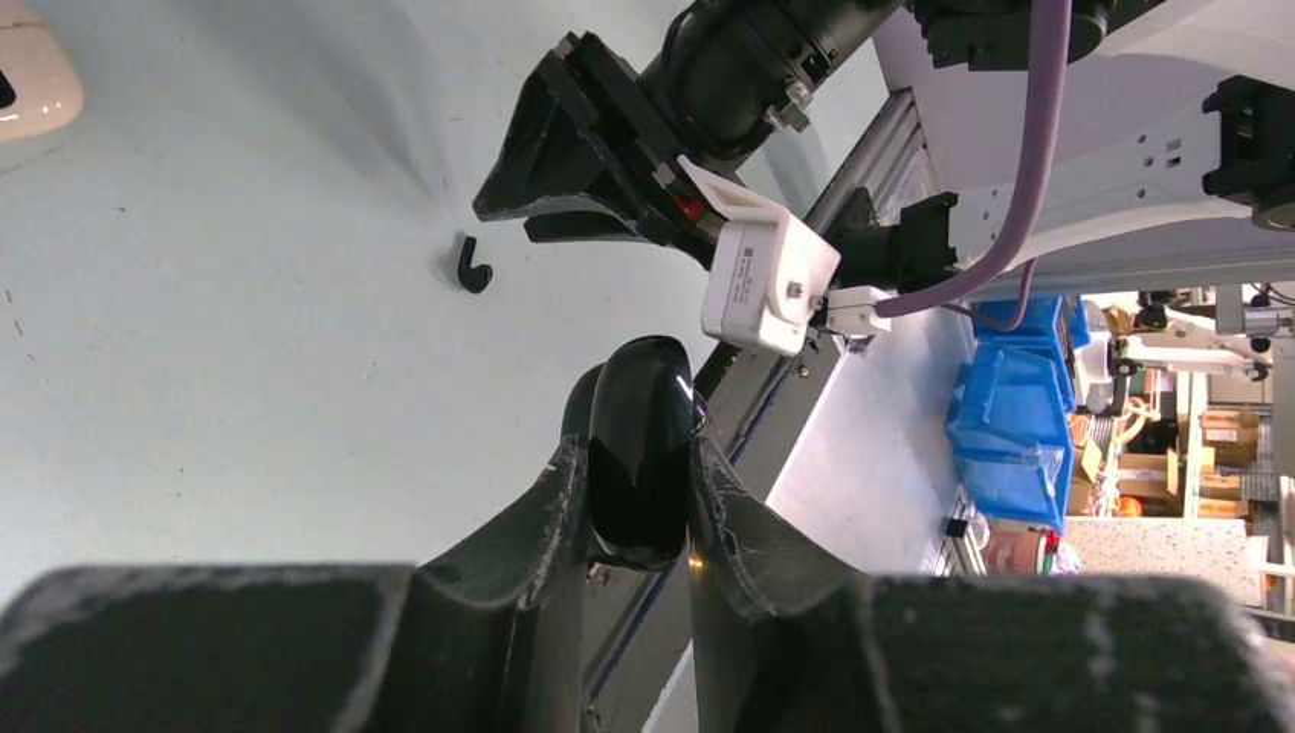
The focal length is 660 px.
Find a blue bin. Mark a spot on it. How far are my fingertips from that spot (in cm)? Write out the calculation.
Where the fingertips would meet: at (645, 452), depth ~ 14.9 cm
Blue bin: at (991, 403), depth ~ 94.8 cm
Forward = object depth - fingertip depth = 94.8 - 14.9 = 79.9 cm
Right of the fingertips ~ 49.3 cm
Down from the fingertips ~ 3.4 cm
Total distance = sqrt(forward**2 + right**2 + down**2) = sqrt(79.9**2 + 49.3**2 + 3.4**2) = 93.9 cm
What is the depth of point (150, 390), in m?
0.256
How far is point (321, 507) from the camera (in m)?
0.303
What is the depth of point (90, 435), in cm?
24.3
